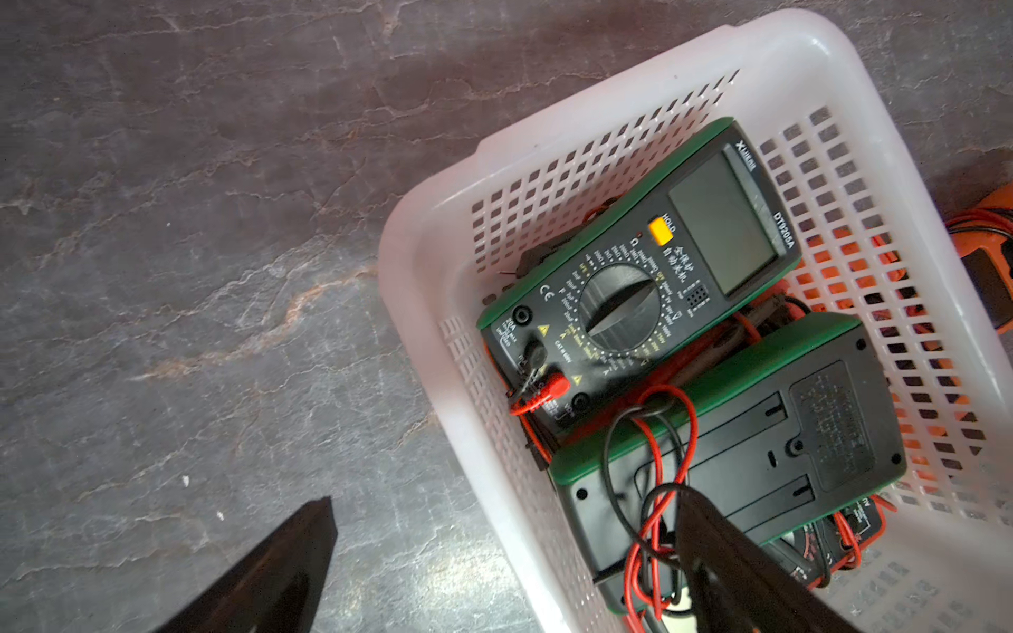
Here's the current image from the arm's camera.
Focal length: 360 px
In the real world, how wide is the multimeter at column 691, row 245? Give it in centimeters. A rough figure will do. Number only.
8
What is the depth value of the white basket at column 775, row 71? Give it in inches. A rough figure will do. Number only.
8
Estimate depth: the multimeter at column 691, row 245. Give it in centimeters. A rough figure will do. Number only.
18
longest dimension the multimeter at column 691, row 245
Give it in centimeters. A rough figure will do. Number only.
17
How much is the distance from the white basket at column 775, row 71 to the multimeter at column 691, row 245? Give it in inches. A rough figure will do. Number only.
4
